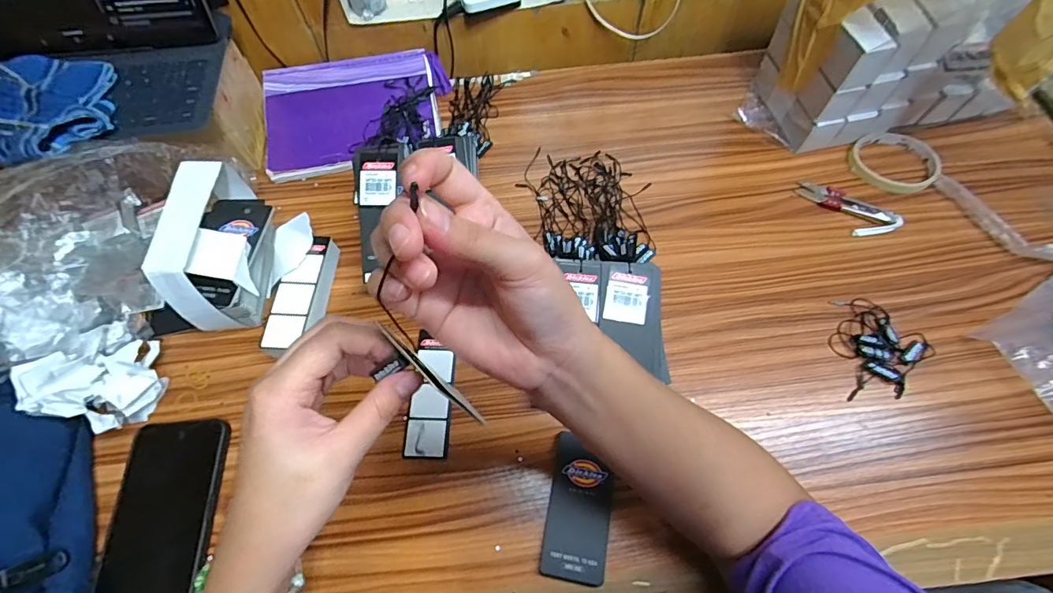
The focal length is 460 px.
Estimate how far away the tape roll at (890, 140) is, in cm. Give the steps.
Endpoints: (847, 154), (942, 172)
Physical size ≈ 10.8 cm
Apparent size = √((942 − 847)² + (172 − 154)²) = 97 px
Distance from the camera = focal length × physical size ÷ apparent size = 460 × 10.8 ÷ 97 = 51.2 cm
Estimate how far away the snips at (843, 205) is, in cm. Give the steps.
Endpoints: (794, 190), (895, 230)
Physical size ≈ 11.7 cm
Apparent size = √((895 − 794)² + (230 − 190)²) = 109 px
Distance from the camera = focal length × physical size ÷ apparent size = 460 × 11.7 ÷ 109 = 49.4 cm
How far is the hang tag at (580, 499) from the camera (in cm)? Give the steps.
Endpoints: (574, 435), (555, 579)
Physical size ≈ 11.7 cm
Apparent size = √((574 − 555)² + (579 − 435)²) = 145 px
Distance from the camera = focal length × physical size ÷ apparent size = 460 × 11.7 ÷ 145 = 37.1 cm
